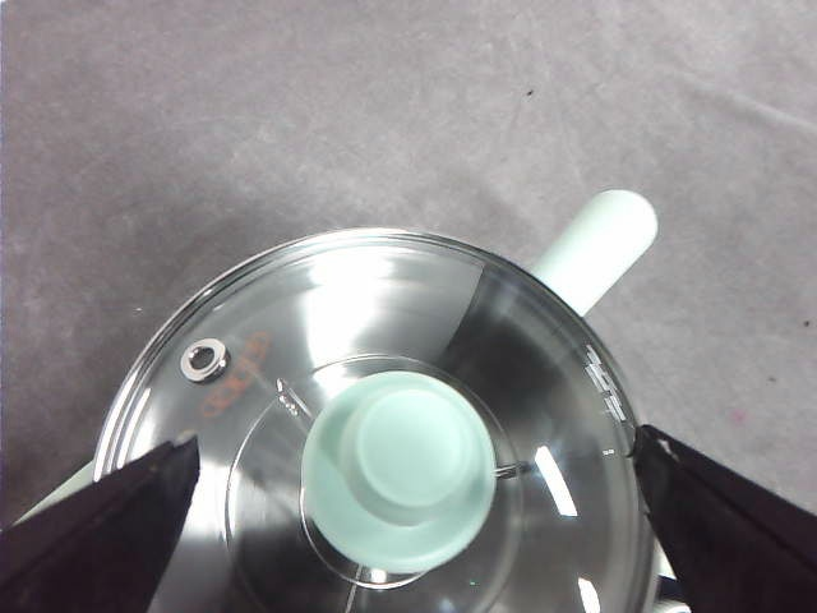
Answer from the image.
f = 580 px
To aim at the lid seen at (372, 436), where should the TCP go, across and up or down? Roughly is fine. It may not be in the frame, in which case answer missing. You'd go 1 cm left and 0 cm up.
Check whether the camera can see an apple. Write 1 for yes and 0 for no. 0
